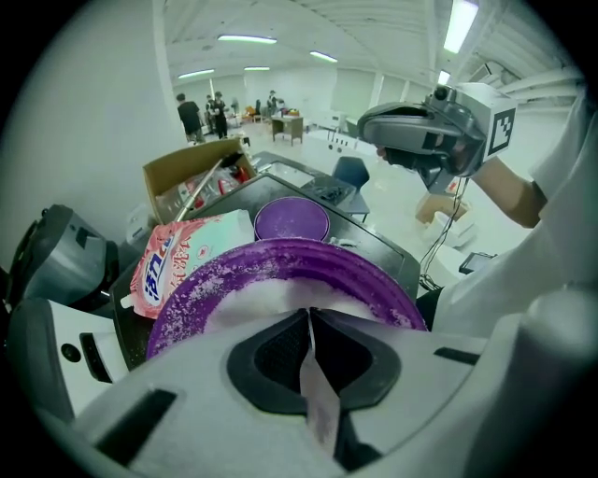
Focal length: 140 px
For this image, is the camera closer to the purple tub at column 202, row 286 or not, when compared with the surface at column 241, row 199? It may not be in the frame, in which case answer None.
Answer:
yes
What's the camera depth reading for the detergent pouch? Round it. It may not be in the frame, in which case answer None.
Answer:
approx. 7 inches
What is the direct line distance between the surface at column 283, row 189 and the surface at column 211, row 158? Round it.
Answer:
approx. 24 inches
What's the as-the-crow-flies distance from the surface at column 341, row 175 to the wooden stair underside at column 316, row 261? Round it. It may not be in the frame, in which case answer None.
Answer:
None
